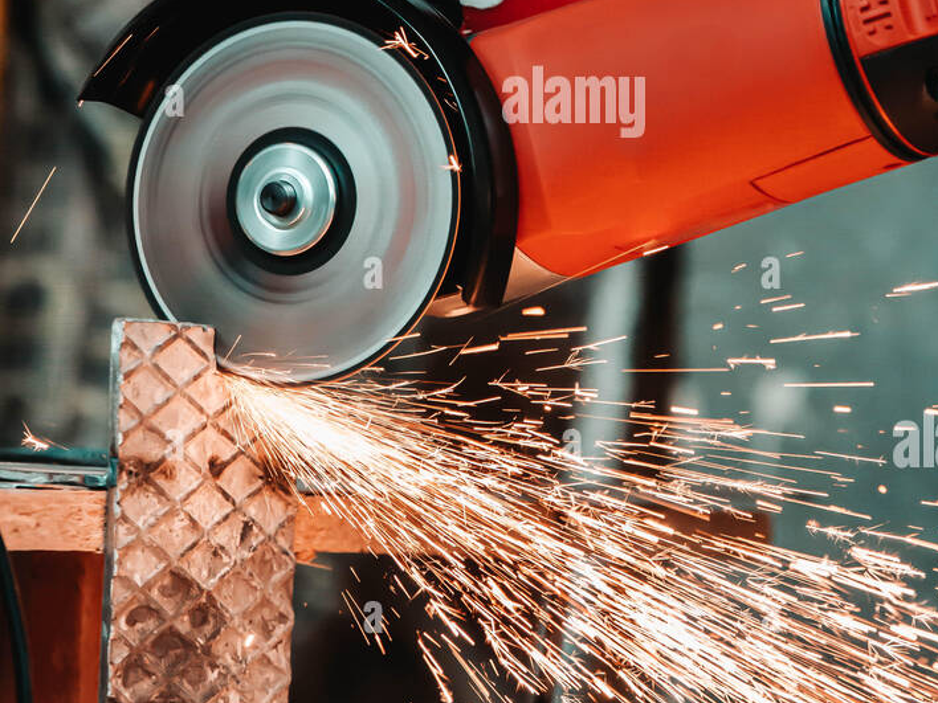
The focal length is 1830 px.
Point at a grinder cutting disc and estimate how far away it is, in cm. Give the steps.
Location: (296, 197)
Edges: (288, 377), (302, 17)
Size in pixels = √((302 - 288)² + (377 - 17)²) = 360 px
Actual size ≈ 12.1 cm
Depth = focal length × actual size / size in pixels = 1830 × 12.1 / 360 = 61.5 cm
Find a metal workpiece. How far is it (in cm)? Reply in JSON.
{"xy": [192, 562], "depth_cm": 64.4}
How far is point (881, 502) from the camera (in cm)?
105.9
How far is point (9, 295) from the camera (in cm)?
97.1
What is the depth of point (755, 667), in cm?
86.5
